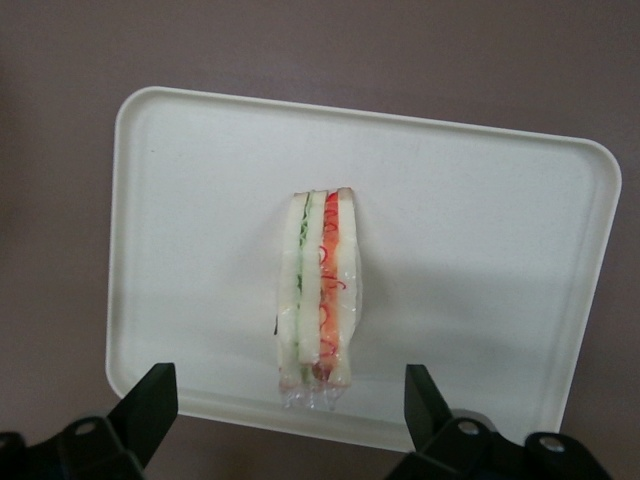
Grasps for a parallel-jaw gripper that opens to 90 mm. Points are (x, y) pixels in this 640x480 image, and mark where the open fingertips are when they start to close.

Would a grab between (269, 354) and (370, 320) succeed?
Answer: Yes

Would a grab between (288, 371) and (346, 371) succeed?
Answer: No

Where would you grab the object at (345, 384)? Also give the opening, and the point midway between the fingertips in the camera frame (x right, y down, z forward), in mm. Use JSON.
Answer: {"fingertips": [[250, 324], [387, 317]], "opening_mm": 89, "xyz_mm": [-3, 49, 249]}

